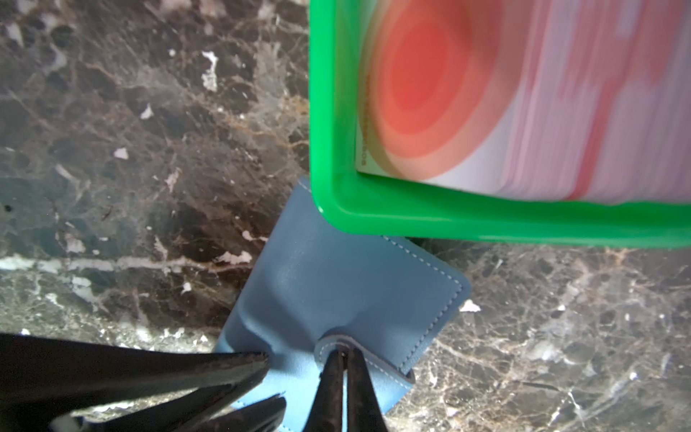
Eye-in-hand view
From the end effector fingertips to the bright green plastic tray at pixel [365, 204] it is 6cm.
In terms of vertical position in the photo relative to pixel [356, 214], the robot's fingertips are further down.
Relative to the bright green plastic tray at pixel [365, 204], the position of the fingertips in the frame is lower.
